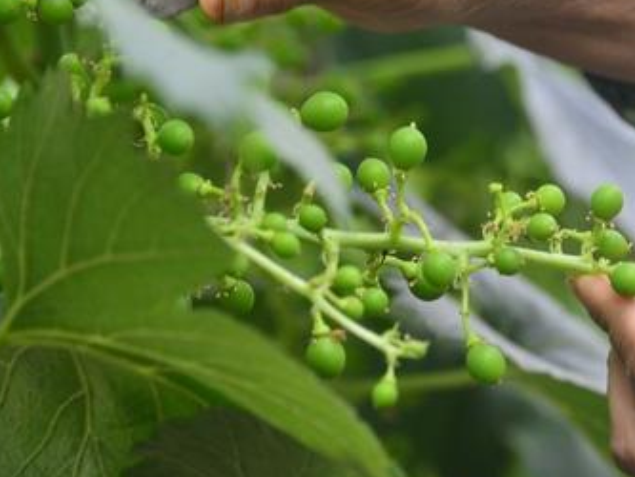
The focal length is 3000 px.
The range from the camera to the grape cluster at <393, 247> is 101.9 cm.
